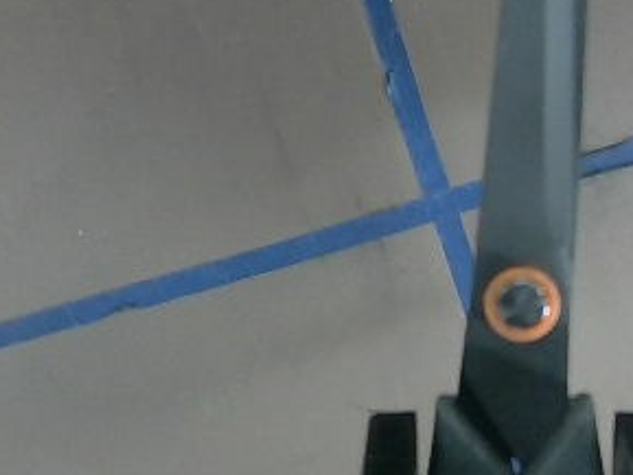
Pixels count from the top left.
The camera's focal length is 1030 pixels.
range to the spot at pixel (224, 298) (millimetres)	389
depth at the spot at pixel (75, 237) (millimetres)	389
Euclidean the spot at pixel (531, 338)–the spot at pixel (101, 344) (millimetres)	282
